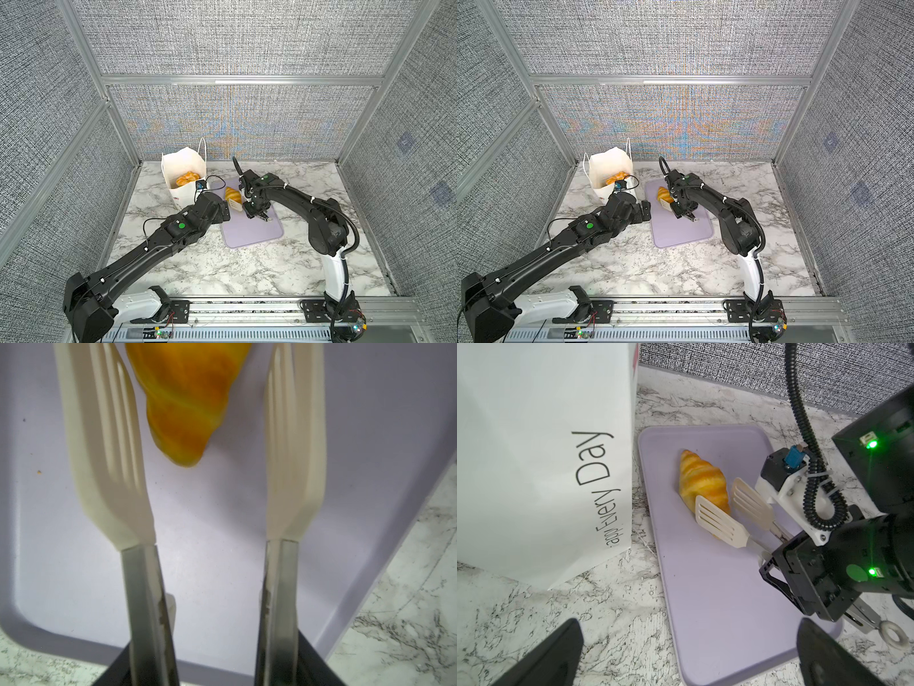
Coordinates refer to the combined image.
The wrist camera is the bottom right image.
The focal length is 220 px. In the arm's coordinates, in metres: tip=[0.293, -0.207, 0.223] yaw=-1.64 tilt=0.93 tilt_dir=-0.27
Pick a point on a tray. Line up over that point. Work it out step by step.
Tray: at (720, 610)
Spot straight below the gripper: (641, 621)
Error right in the picture ~ 0.108 m
Error up in the picture ~ 0.012 m
Picture right, in the arm's axes = (cos(yaw), sin(yaw)) = (cos(-1.64), sin(-1.64)) = (-0.069, -0.998)
Picture up, in the arm's axes = (-sin(yaw), cos(yaw)) = (0.998, -0.069)
Move = error right * picture right + error up * picture up = 0.108 * (-0.069, -0.998) + 0.012 * (0.998, -0.069) = (0.005, -0.109) m
Goal = tip + move = (0.293, -0.207) + (0.005, -0.109) = (0.298, -0.316) m
Distance to move = sqrt(0.005**2 + (-0.109)**2) = 0.109 m
Lined up to begin with (within 0.02 m)? 0.109 >= 0.02, so no
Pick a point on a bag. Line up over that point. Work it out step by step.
Bag: at (499, 439)
Spot straight below the gripper: (641, 621)
Error right in the picture ~ -0.081 m
Error up in the picture ~ 0.067 m
Picture right, in the arm's axes = (cos(yaw), sin(yaw)) = (cos(-1.64), sin(-1.64)) = (-0.069, -0.998)
Picture up, in the arm's axes = (-sin(yaw), cos(yaw)) = (0.998, -0.069)
Move = error right * picture right + error up * picture up = -0.081 * (-0.069, -0.998) + 0.067 * (0.998, -0.069) = (0.072, 0.076) m
Goal = tip + move = (0.293, -0.207) + (0.072, 0.076) = (0.365, -0.131) m
Distance to move = sqrt(0.072**2 + 0.076**2) = 0.105 m
Lined up to begin with (within 0.02 m)? 0.105 >= 0.02, so no
